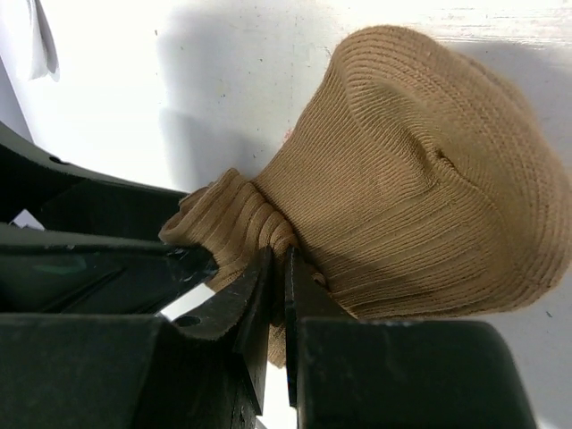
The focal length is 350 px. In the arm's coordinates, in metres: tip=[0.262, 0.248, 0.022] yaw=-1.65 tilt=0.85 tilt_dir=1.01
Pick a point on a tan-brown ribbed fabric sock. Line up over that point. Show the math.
Tan-brown ribbed fabric sock: pixel (417, 183)
Going straight down, the gripper lands at: (305, 241)
Gap right in the image ≈ 0.050 m
Gap up in the image ≈ 0.048 m
Image right, in the arm's axes = (cos(yaw), sin(yaw)) = (cos(-1.65), sin(-1.65)) = (-0.079, -0.997)
Image up, in the arm's axes = (-sin(yaw), cos(yaw)) = (0.997, -0.079)
Move = gap right * image right + gap up * image up = 0.050 * (-0.079, -0.997) + 0.048 * (0.997, -0.079) = (0.044, -0.054) m
Goal = tip + move = (0.262, 0.248) + (0.044, -0.054) = (0.306, 0.194) m
Distance to move = sqrt(0.044^2 + (-0.054)^2) = 0.070 m
Already lined up (within 0.02 m)? 0.070 >= 0.02, so no
